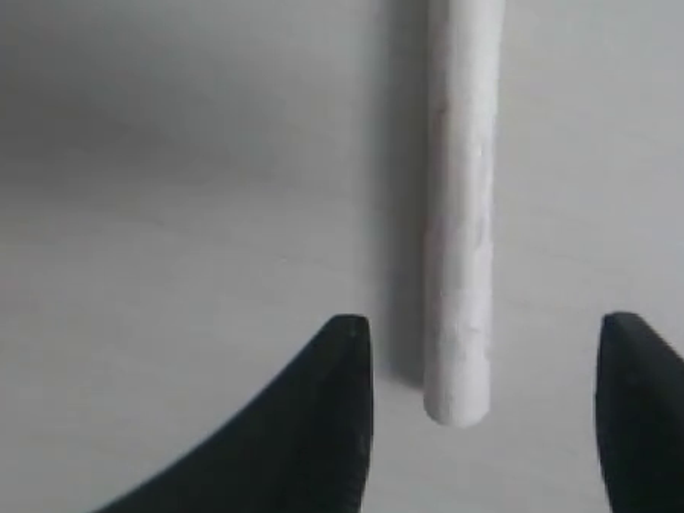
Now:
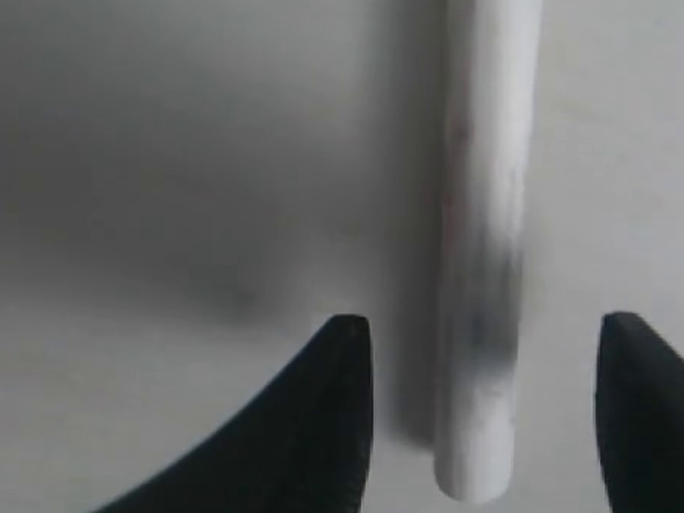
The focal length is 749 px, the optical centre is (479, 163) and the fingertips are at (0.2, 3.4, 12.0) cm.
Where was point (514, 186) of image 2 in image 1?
[488, 155]
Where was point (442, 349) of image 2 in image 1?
[428, 297]
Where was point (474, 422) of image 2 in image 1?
[456, 355]
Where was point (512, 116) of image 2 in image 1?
[481, 99]
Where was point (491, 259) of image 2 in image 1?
[468, 218]
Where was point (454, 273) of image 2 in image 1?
[437, 229]
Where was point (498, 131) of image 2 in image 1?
[469, 111]
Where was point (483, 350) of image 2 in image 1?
[463, 295]
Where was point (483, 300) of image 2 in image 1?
[463, 255]
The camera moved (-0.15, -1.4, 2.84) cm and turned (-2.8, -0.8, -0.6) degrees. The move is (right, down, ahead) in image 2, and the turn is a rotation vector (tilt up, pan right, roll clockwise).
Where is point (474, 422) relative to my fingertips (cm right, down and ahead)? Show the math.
Match in image 1: (456, 355)
Lens distortion: small
Without the rotation = (456, 355) rotated by (2.8, 0.8, 0.6) degrees = (465, 316)
Disparity in y = 316 - 422 = -106 px
Pixels from centre = 316 - 163 = 153 px
Depth = (focal length * move down - pixels from centre * move ahead) / disparity = (749 * (-1.4) - 153 * 2.84) / (-106) = (-1048.6 - 434.52) / (-106) = -1483.12 / (-106) = 14.0 cm
Right of the camera = (x - centre x) * depth / focal length = (474 - 479) * 14.0 / 749 = -0.1 cm
Down from the camera = (y - centre y) * depth / focal length = (422 - 163) * 14.0 / 749 = 4.8 cm
Offset = (right, down, depth) - fingertips = (-0.1, 4.8, 14.0) - (0.2, 3.4, 12.0) = (-0.3, 1.4, 2.0) cm
Between the fingers? no
